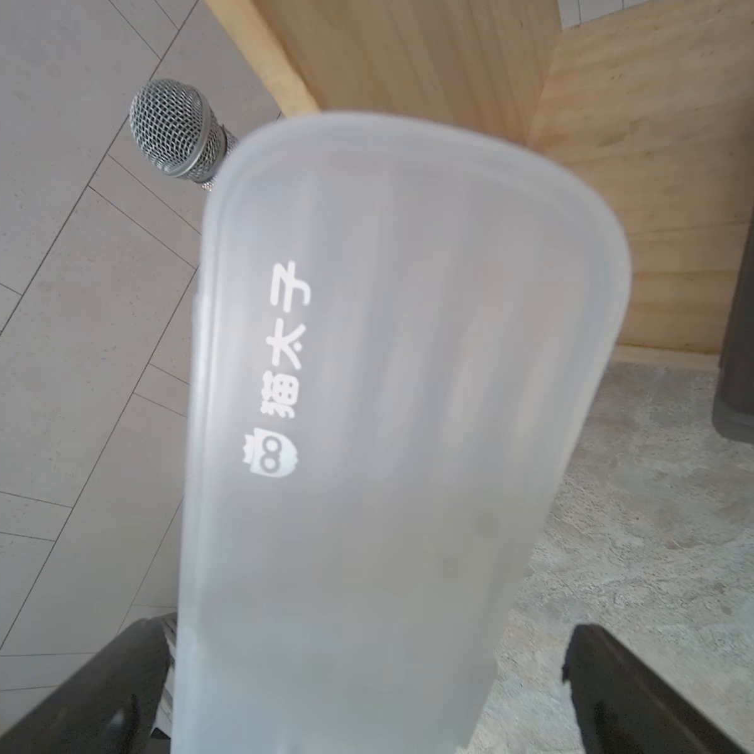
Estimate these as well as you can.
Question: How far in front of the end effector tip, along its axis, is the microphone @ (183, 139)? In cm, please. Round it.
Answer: That'd be 23 centimeters.

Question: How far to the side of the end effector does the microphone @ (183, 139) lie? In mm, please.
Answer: It's 111 millimeters to the left.

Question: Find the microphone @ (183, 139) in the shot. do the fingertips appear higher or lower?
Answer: The fingertips are lower in the shot.

